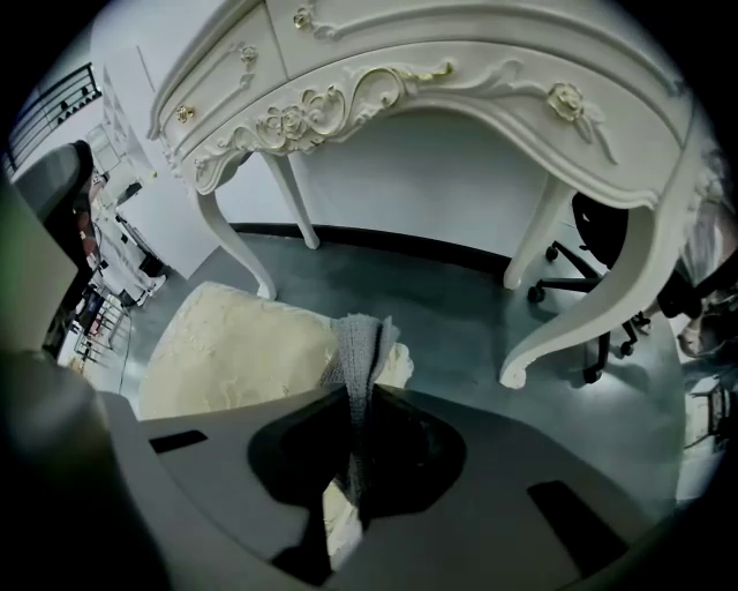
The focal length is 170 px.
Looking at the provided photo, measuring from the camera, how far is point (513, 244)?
20.11 inches

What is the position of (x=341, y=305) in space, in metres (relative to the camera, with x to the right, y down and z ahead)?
(-0.095, 0.030, 0.687)

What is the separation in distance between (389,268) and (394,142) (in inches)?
18.56

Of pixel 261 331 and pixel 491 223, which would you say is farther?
pixel 491 223

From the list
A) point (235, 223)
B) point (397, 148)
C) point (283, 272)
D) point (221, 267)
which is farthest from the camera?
point (235, 223)

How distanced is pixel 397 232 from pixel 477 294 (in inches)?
16.27

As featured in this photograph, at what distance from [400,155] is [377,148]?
0.080 m

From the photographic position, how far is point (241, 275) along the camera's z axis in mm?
925

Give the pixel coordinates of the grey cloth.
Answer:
(360, 348)

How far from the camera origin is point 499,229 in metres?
0.499

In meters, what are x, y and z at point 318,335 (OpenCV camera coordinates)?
(-0.038, 0.030, 0.136)

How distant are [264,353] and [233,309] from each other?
7.9 cm

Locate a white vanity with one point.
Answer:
[461,70]

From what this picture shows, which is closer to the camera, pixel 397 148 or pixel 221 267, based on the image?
pixel 397 148

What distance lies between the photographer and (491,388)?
1.396 ft

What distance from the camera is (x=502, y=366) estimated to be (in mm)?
451

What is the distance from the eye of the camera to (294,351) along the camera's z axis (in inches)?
5.10

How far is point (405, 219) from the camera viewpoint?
0.645m

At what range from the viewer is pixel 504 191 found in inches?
15.71
